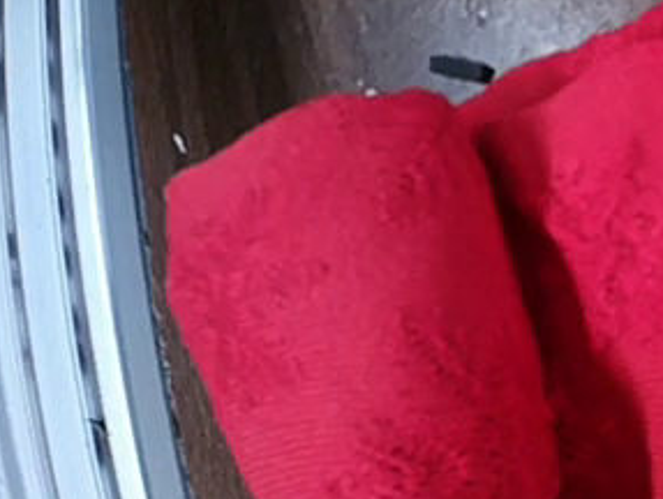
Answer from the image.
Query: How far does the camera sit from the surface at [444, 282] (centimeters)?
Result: I'd estimate 7.3cm.
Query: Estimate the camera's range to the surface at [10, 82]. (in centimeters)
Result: Approximately 18.7cm.
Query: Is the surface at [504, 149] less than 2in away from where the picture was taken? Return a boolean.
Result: False
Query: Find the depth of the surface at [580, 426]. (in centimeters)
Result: The surface at [580, 426] sits about 7.7cm away.
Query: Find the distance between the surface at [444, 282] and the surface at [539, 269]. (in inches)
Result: Looks like 0.5in.
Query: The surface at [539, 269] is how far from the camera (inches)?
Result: 3.1in.
